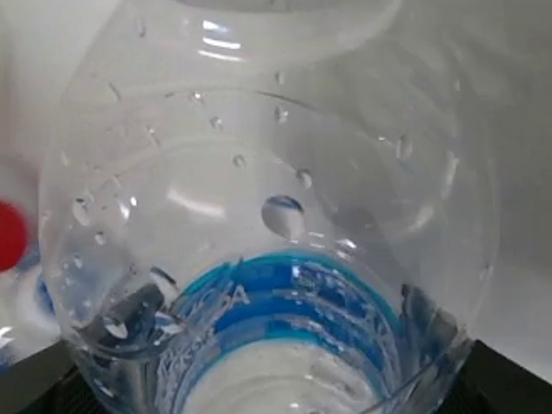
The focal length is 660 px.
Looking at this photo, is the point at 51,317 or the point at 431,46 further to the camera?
the point at 51,317

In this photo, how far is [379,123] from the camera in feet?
0.459

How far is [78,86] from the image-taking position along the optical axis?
0.218 m

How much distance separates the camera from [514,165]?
0.145 meters

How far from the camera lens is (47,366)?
97 mm

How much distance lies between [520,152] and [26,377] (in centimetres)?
10.8

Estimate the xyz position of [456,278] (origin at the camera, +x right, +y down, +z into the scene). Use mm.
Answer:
(48, 19, 170)

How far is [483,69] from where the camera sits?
0.135 meters

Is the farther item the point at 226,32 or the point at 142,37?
the point at 142,37

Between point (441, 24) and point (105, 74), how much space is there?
0.333ft

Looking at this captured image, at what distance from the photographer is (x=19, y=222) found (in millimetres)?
276

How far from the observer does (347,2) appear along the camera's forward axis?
12.9 cm

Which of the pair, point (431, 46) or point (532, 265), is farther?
point (532, 265)

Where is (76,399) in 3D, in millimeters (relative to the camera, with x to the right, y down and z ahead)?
(-27, 27, 91)

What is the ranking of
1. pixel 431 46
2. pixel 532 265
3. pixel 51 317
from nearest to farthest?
pixel 431 46
pixel 532 265
pixel 51 317

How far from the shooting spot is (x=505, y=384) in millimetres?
87

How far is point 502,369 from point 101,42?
0.493ft

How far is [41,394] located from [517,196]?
0.111 metres

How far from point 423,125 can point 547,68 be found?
0.095 ft

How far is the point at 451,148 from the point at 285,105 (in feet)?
0.137

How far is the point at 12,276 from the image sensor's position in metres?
0.279

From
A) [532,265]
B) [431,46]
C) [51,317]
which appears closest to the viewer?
[431,46]

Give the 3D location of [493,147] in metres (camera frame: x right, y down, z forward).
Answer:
(0.049, -0.013, 0.145)
